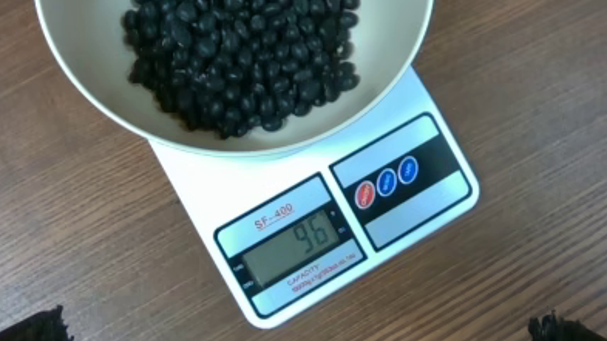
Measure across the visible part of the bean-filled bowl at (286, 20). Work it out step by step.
Actual size ≈ 15.9 cm
Edge pixels: (40, 20), (428, 20)
Apparent size = 428 - 40 = 388 px
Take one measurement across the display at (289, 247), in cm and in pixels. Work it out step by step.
Actual size ≈ 5.1 cm
Edge pixels: (251, 270), (331, 224)
Apparent size = √((331 - 251)² + (270 - 224)²) = 92 px
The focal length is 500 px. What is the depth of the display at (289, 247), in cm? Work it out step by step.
Depth = focal length × actual size / apparent size = 500 × 5.1 / 92 = 27.7 cm
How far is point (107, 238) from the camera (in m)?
0.288
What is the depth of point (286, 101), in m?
0.257
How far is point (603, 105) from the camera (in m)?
0.325
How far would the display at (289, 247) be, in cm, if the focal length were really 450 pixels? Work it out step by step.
Depth = focal length × actual size / apparent size = 450 × 5.1 / 92 = 24.9 cm
